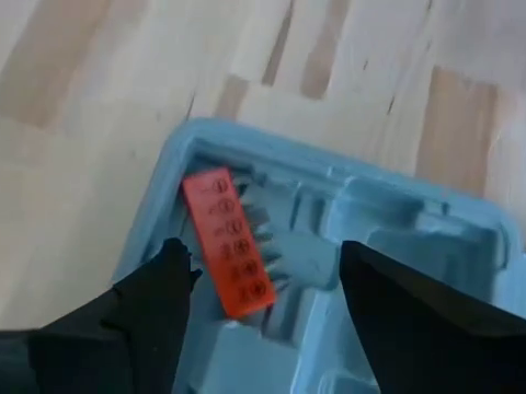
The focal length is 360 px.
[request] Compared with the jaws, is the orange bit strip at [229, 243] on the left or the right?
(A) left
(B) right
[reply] A
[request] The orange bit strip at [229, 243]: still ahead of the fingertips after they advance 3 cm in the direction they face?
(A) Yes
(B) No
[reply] B
